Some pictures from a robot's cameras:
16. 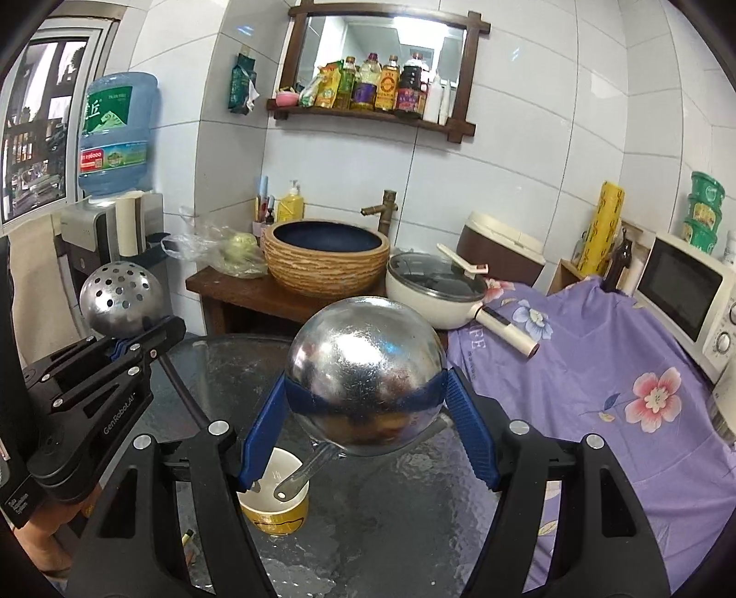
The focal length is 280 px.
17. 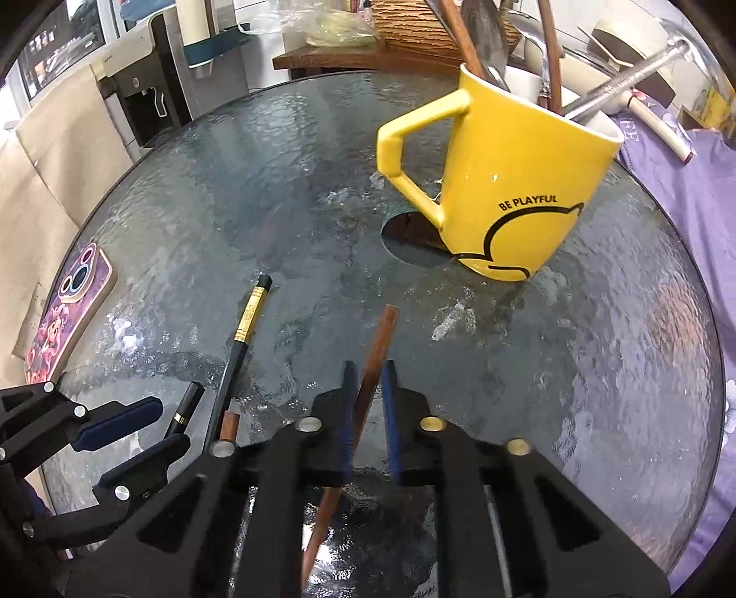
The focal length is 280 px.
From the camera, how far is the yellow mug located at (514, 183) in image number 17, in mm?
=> 100
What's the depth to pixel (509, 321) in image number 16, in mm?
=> 638
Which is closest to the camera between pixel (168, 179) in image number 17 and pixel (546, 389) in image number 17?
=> pixel (546, 389) in image number 17
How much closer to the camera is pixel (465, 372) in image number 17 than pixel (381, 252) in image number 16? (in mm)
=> 645
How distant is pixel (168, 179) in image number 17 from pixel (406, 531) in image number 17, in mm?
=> 348
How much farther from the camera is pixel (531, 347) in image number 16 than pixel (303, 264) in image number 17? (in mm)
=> 399
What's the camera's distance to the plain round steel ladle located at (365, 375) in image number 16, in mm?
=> 98
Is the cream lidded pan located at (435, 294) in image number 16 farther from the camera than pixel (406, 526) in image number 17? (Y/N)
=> Y
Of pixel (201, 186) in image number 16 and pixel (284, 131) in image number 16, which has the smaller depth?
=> pixel (201, 186) in image number 16
